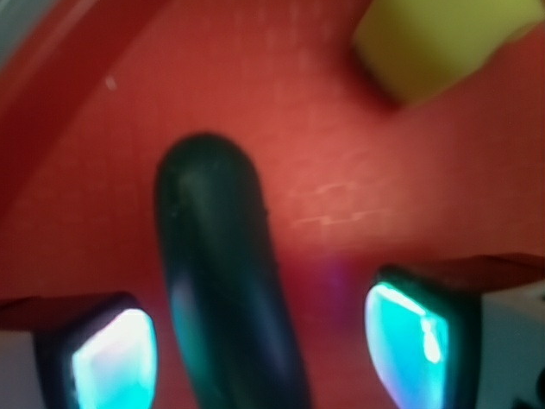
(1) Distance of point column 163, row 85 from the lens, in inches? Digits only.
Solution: 3.4
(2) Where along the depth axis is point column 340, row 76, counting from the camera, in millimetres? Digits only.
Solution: 86
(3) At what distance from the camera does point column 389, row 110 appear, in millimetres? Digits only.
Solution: 86
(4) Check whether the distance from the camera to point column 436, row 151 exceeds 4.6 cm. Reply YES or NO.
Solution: YES
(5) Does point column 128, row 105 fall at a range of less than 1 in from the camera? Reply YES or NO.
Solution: NO
